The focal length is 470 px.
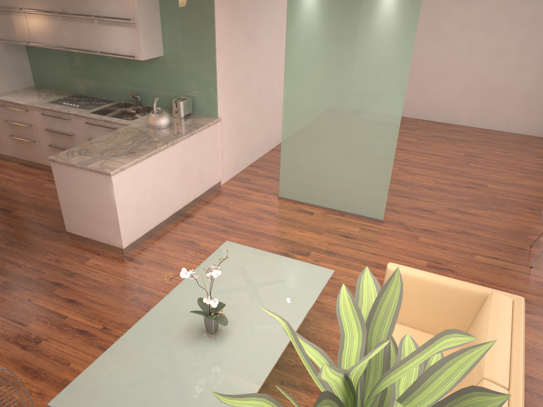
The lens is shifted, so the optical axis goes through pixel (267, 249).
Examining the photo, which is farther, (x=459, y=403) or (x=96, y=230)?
(x=96, y=230)

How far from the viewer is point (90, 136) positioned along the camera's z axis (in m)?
5.70

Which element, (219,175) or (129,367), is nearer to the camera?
(129,367)

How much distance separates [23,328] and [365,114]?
3.77 meters

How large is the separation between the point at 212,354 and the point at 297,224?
2772mm

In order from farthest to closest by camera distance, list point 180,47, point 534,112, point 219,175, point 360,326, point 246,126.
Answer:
point 534,112 → point 246,126 → point 219,175 → point 180,47 → point 360,326

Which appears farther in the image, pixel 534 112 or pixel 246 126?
pixel 534 112

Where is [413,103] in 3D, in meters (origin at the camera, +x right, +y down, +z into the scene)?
(2.76, -2.77, 8.87)

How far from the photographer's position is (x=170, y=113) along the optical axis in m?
5.71

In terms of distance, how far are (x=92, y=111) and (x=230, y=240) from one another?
2.49m

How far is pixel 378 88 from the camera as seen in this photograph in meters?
4.70

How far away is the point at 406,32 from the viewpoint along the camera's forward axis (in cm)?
435

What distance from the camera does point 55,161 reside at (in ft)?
14.4

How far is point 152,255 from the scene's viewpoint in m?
4.65

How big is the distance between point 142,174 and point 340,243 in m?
2.14

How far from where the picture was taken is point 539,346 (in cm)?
369

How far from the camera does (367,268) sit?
3.61 ft

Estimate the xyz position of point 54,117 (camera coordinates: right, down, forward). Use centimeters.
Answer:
(-265, -163, 582)

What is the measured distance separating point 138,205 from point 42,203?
1689 mm

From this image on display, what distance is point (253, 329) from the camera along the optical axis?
294 cm

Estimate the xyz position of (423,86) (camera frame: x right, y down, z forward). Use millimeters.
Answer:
(2877, -3005, 8662)

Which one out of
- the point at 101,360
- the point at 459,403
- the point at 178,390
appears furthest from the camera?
the point at 101,360

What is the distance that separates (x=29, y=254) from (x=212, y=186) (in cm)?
227
